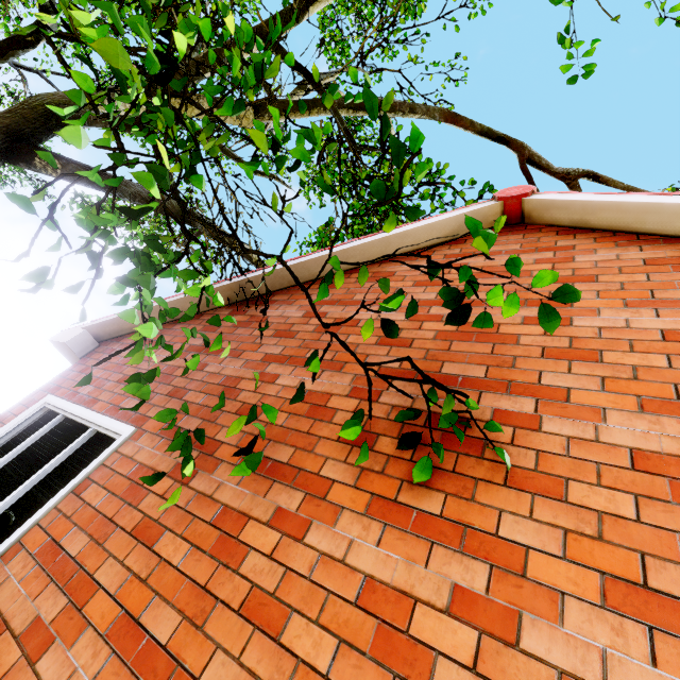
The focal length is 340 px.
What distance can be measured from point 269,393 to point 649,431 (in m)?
2.43

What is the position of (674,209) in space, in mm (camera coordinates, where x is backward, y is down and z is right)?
(-2848, -1090, 2799)

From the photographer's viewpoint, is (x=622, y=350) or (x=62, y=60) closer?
(x=622, y=350)

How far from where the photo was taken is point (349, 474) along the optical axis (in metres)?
2.01

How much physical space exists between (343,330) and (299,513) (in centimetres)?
178

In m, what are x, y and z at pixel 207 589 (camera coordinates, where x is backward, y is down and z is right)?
(-1.72, 1.26, -0.67)

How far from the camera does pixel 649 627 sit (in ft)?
3.85

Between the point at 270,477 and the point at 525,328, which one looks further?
the point at 525,328

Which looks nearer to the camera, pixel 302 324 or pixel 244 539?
pixel 244 539

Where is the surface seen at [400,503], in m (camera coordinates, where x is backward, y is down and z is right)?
(-1.78, 0.85, 0.31)

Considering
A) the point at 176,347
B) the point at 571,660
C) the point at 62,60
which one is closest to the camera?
the point at 571,660

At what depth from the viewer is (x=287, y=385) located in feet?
9.44

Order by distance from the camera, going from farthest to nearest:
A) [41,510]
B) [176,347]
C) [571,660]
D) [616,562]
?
[176,347]
[41,510]
[616,562]
[571,660]

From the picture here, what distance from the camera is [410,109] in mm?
7168

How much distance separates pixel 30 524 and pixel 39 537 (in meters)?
0.17

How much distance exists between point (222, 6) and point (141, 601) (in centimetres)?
376

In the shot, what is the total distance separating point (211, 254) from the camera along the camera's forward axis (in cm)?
969

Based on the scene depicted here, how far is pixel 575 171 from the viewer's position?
7.33 metres

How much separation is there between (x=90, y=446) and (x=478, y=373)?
3.57 meters

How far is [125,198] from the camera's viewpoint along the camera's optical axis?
550 cm

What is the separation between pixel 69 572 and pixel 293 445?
1.49 metres

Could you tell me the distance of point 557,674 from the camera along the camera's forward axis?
1.15 m

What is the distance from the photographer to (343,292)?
398cm
